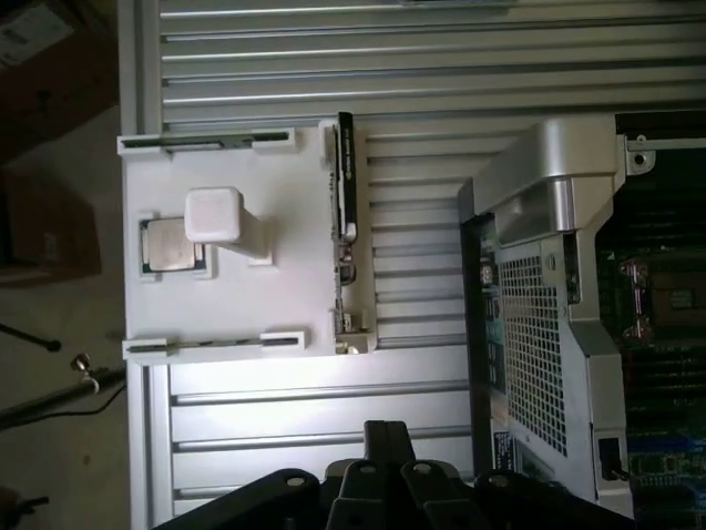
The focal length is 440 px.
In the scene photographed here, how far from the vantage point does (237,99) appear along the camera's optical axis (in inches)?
15.31

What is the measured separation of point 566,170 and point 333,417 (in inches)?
10.55

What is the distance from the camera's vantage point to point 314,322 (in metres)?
0.369

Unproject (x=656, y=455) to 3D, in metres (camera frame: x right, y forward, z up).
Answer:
(0.251, 0.355, -0.157)

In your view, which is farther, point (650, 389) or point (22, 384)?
point (22, 384)

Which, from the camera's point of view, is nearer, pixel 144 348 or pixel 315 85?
pixel 144 348

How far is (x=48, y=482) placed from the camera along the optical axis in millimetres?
1186

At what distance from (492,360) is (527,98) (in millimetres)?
235

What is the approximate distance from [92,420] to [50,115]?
0.838 metres

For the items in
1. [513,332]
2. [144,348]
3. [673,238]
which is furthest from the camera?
[673,238]

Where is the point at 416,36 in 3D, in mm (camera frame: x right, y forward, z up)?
(57, 394, 207)

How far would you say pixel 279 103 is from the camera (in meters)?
0.389

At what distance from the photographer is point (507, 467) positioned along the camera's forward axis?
13.84 inches

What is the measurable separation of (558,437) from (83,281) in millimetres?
1315

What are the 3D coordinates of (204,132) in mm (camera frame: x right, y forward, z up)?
(-132, 386, 117)

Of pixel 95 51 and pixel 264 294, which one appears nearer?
pixel 264 294

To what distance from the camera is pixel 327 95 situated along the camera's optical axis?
1.279 feet

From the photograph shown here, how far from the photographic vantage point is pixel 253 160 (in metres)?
0.376

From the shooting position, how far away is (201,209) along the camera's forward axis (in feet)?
0.754

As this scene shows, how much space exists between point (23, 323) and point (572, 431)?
4.727ft

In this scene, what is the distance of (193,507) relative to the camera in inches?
14.56

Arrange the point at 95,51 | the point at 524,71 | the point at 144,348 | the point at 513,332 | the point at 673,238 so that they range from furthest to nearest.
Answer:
the point at 95,51 > the point at 524,71 > the point at 673,238 > the point at 144,348 > the point at 513,332

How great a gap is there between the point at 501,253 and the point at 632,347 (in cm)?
15.5
